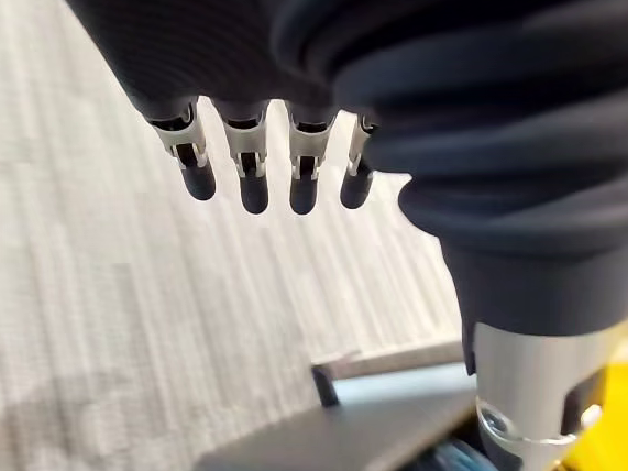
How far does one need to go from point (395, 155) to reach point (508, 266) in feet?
0.109

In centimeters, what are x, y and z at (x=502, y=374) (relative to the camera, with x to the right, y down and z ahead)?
(5.3, 3.9, 9.1)

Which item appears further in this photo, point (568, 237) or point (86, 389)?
point (86, 389)

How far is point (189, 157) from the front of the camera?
5.93 inches

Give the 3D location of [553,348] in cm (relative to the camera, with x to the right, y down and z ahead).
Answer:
(5.6, 2.6, 7.5)

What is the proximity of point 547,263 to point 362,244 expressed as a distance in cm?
78.6

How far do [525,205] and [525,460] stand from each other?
14.1 centimetres

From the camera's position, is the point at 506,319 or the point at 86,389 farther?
the point at 86,389

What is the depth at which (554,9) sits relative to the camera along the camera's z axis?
4.1 centimetres

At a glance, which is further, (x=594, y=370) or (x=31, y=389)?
(x=31, y=389)

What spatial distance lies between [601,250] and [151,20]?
0.088 metres

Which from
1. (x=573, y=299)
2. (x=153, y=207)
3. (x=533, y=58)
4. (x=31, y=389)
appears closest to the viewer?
(x=533, y=58)

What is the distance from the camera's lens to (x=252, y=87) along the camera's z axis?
0.288 feet

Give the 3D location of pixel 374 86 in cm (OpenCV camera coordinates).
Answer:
(1.0, -2.5, 5.9)

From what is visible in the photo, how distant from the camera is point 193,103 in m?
0.114

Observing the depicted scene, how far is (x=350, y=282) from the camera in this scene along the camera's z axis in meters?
0.776

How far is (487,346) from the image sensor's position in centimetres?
8.9

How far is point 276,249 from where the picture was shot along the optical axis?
701mm

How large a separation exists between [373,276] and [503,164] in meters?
0.784

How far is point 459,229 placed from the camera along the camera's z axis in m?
0.069

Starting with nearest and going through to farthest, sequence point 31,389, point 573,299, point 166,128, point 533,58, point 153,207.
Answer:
point 533,58, point 573,299, point 166,128, point 31,389, point 153,207

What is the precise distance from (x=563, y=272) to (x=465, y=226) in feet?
0.065

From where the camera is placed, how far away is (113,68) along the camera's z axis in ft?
0.267
